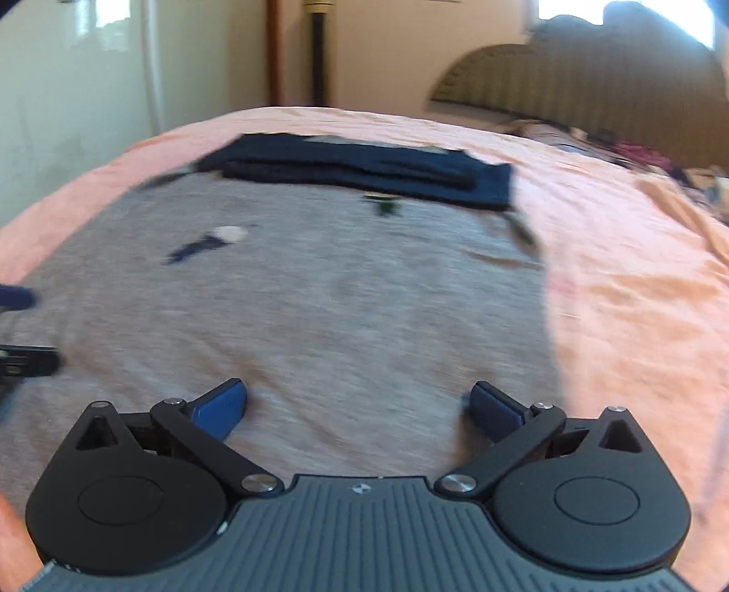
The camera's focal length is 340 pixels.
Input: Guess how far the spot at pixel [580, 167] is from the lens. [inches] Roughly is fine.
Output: The depth is 19 in.
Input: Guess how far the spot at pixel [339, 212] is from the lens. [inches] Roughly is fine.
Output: The depth is 11 in.
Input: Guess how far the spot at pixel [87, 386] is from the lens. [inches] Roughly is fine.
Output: The depth is 5 in.
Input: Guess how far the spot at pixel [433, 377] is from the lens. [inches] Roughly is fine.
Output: The depth is 6 in.
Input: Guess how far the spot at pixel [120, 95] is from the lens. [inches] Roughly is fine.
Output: The depth is 25 in.
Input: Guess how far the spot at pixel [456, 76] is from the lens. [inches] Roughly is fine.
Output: The depth is 45 in.
